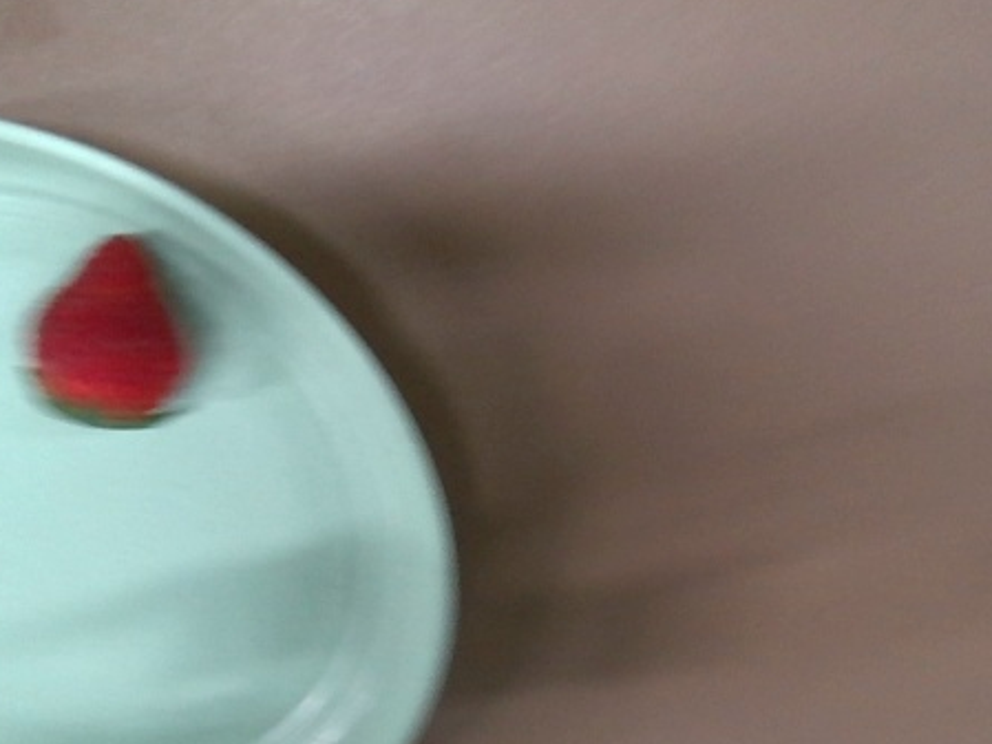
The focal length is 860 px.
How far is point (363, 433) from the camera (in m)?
0.191
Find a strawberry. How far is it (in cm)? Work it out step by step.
Pixel: (111, 352)
Opposite edges: (75, 276), (138, 424)
Apparent size = √((138 - 75)² + (424 - 276)²) = 161 px
Real size ≈ 3.1 cm
Depth = focal length · real size / apparent size = 860 · 3.1 / 161 = 16.6 cm
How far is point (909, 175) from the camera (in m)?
0.191
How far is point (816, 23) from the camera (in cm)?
17.8
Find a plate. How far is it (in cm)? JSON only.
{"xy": [58, 617], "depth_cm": 21.7}
